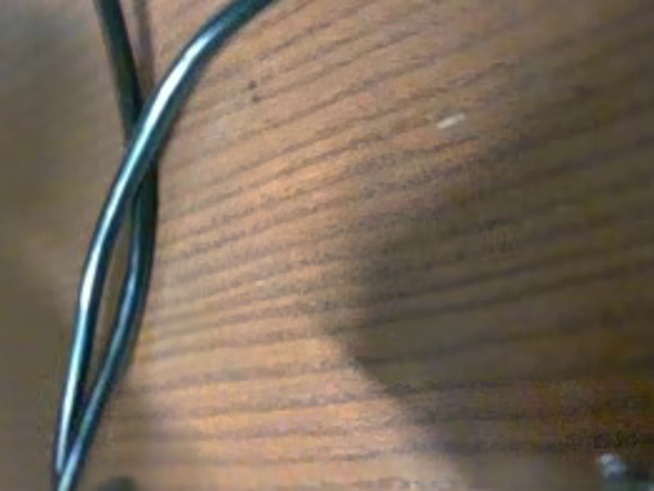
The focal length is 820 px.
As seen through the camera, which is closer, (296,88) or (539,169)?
(539,169)

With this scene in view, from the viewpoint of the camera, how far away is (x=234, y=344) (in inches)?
5.63

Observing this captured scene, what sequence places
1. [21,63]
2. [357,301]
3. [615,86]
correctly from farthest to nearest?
1. [21,63]
2. [357,301]
3. [615,86]

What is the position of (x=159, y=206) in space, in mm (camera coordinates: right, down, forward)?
(-31, -7, 155)

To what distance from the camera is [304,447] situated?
0.437 ft

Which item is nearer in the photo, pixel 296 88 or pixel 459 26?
pixel 459 26

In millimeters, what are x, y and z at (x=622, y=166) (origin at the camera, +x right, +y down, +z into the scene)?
(35, -9, 96)

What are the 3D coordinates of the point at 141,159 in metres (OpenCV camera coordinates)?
(-0.035, -0.016, 0.155)

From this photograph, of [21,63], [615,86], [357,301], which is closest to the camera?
[615,86]

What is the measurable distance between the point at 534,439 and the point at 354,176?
0.046 meters

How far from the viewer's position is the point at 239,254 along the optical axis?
141mm

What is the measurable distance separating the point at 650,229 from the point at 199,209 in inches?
3.18

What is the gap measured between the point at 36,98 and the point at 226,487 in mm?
95

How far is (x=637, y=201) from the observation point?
0.313 feet

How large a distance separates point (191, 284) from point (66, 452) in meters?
0.059

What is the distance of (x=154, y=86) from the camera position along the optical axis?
15.4 cm

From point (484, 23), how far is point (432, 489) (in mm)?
66

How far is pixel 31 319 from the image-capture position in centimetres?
18.8

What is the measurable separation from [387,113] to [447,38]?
14 mm

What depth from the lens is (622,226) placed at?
0.097 m

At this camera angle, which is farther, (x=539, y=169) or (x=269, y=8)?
(x=269, y=8)

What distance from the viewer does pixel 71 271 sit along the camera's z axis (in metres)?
0.176

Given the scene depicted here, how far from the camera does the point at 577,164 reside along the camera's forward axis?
0.100 meters
